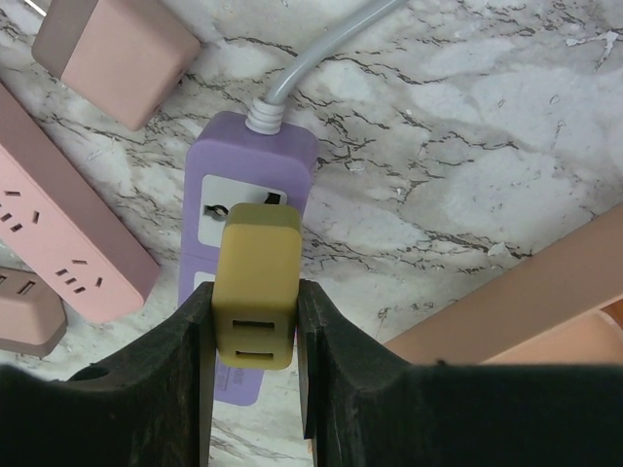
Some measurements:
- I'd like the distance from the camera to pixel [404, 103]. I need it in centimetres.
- Approx. 17.0 centimetres.
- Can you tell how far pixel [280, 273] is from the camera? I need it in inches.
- Approx. 5.1 inches.
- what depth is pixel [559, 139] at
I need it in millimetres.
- Approx. 173 millimetres.
